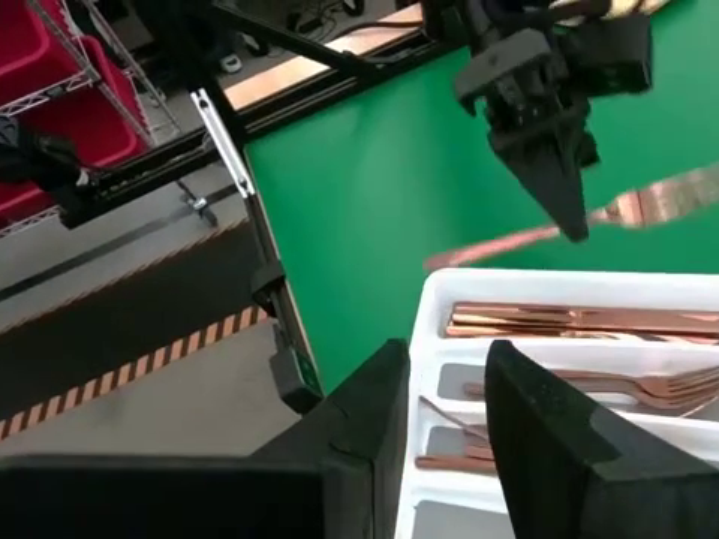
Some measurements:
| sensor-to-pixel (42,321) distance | 2.2 metres |
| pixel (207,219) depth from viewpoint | 2.2 metres |
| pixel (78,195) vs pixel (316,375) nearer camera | pixel (316,375) |
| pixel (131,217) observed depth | 2.4 metres |
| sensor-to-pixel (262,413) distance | 1.6 metres |
